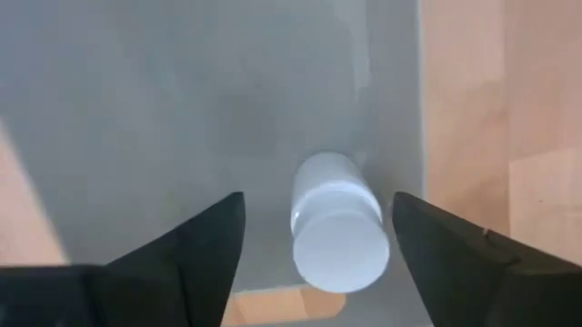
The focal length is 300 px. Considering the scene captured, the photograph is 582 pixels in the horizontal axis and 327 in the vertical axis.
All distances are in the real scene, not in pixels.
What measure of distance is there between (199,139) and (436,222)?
14.6cm

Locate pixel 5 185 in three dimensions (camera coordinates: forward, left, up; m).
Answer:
(0.199, 0.195, -0.016)

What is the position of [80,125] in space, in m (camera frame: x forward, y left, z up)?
(0.184, 0.133, 0.023)

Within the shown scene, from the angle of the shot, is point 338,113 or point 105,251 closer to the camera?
point 338,113

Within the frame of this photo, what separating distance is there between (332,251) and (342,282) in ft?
0.049

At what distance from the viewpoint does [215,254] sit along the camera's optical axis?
0.078 metres

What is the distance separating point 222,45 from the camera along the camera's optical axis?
0.545 ft

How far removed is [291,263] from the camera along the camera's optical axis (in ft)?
0.693

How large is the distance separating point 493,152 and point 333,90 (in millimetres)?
108

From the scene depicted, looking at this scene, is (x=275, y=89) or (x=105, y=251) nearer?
(x=275, y=89)

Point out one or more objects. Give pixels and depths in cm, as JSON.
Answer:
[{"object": "white pill bottle", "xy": [338, 225], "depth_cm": 11.3}]

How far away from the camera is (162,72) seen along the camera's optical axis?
0.563 ft

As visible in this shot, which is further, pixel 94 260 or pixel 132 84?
pixel 94 260

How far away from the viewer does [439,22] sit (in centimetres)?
15.9

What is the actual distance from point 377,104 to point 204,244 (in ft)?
0.452

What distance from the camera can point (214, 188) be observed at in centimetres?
19.4

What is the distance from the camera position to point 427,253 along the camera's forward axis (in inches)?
3.29

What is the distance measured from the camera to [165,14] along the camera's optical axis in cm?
16.2
